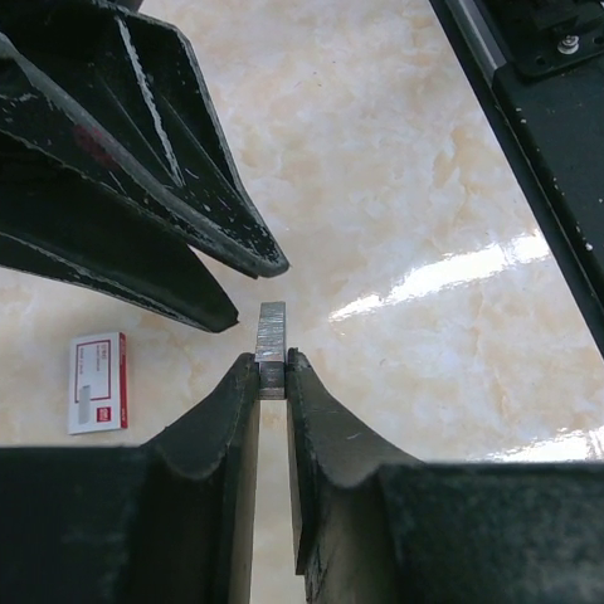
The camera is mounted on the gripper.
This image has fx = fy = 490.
Does the white box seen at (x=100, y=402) appear on the left or right relative to the tool tip?
=> Left
How much approach distance remains between the fingertips and the white box?
=> 0.083 m
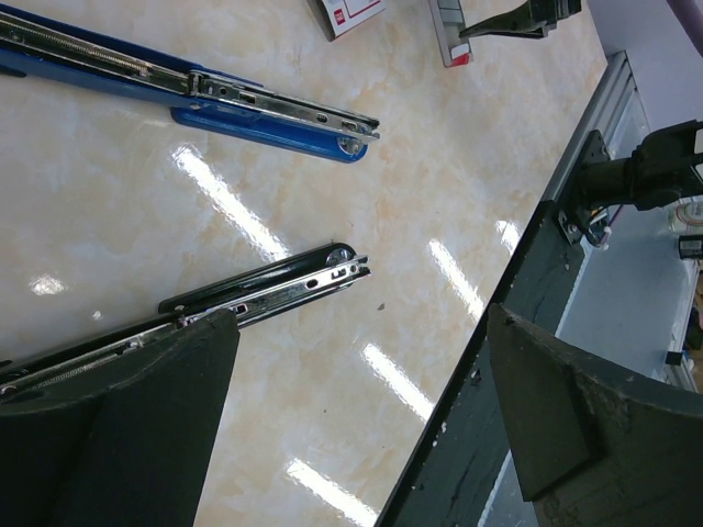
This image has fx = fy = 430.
Does the blue stapler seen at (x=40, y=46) appear on the left or right relative to the tool tip?
=> Left
How much approach distance remains between the fingertips and the blue stapler?
=> 0.125 m
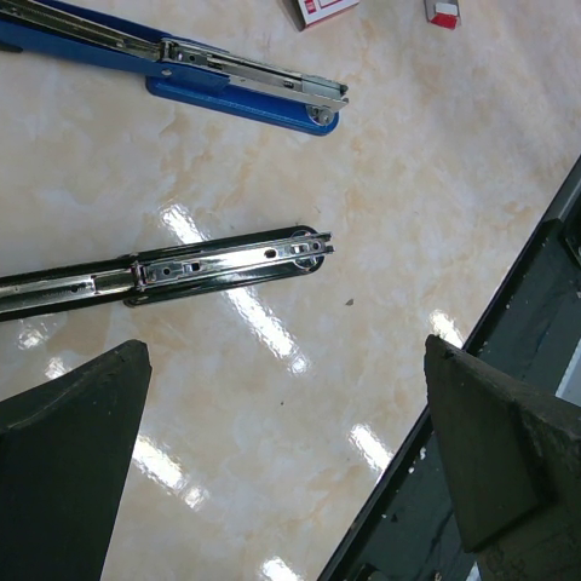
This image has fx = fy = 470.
Does the blue stapler appear on the left or right relative to the tool tip?
=> Left
How much approach distance remains between the fingertips and the blue stapler?
=> 0.214 m
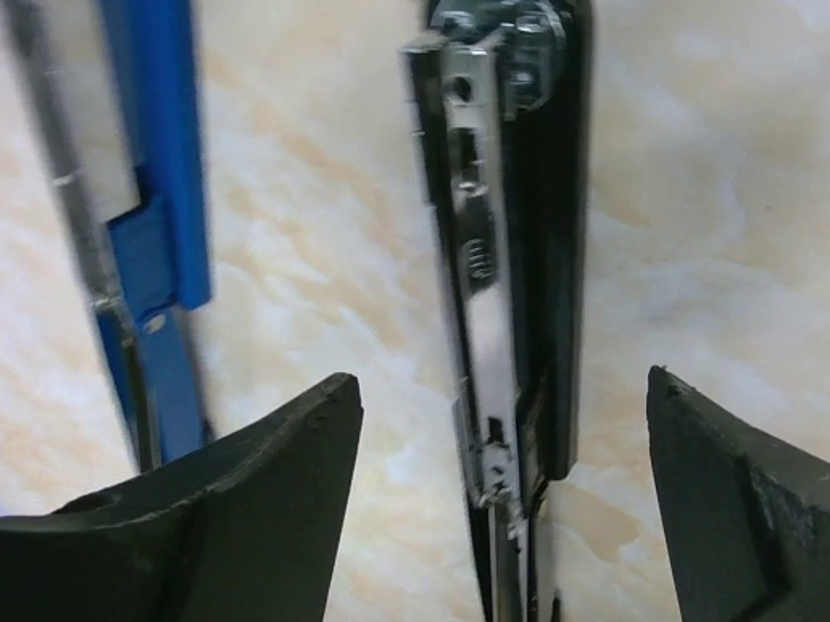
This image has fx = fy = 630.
How much approach distance remains between the fingertips and the stapler seen at (x=497, y=65)?
=> 0.028 m
